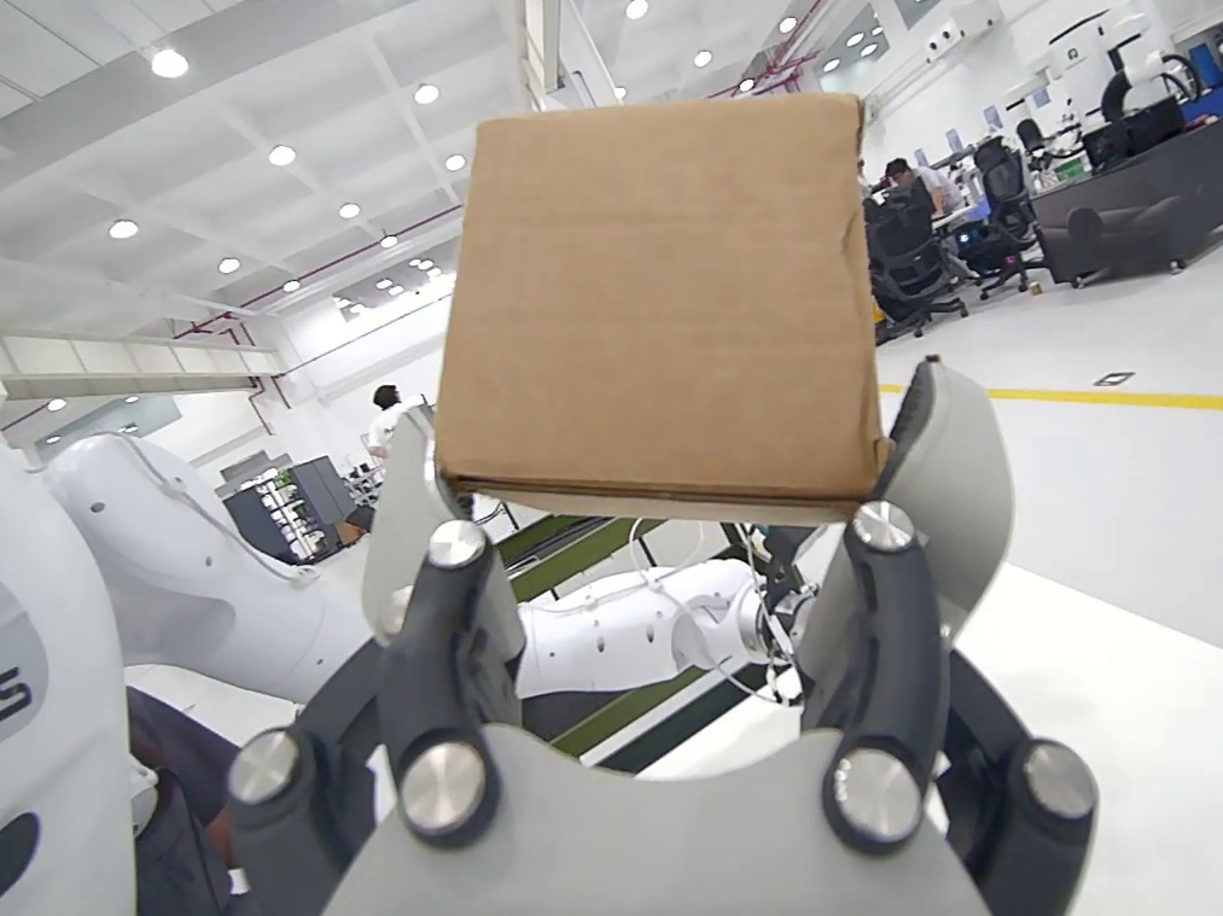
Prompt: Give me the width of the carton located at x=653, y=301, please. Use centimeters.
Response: 7.9

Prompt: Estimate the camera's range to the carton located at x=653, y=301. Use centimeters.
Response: 10.9

